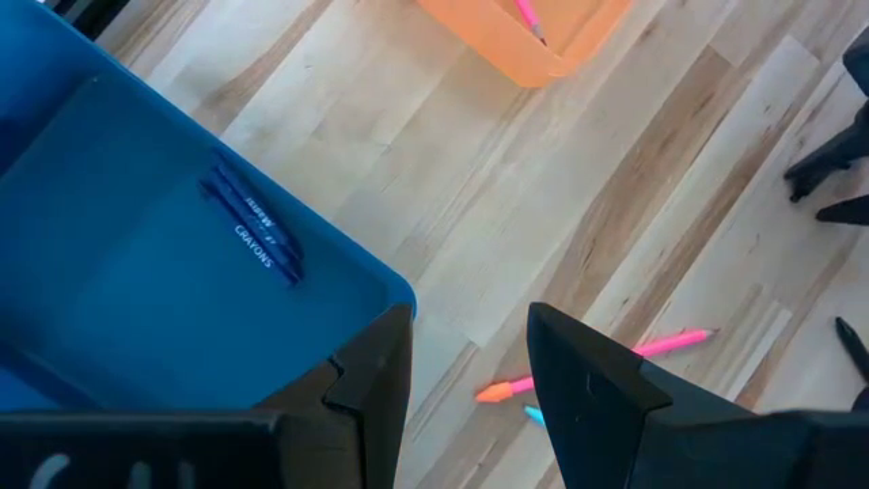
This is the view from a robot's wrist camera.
<question>The orange bin near (x=577, y=21): how far above or below the gripper axis, as the wrist camera sees it?
(a) 10.2cm up
(b) 10.2cm down</question>
<answer>a</answer>
<question>Is the blue bin near (x=152, y=323) rightward of where the gripper currently is?
(a) Yes
(b) No</question>
<answer>b</answer>
<question>does the blue pen near (x=239, y=228) fall within 10cm of gripper tips
(a) Yes
(b) No</question>
<answer>b</answer>
<question>How far forward, along the gripper's axis, is the orange bin near (x=577, y=21) from the tips of the jaws?
(a) 25.5cm
(b) 46.0cm</question>
<answer>a</answer>
<question>Along the approach vector, what's the offset from the TCP to the blue bin near (x=152, y=323)?
(a) 29.6cm
(b) 14.5cm
(c) 10.2cm
(d) 20.7cm</question>
<answer>b</answer>
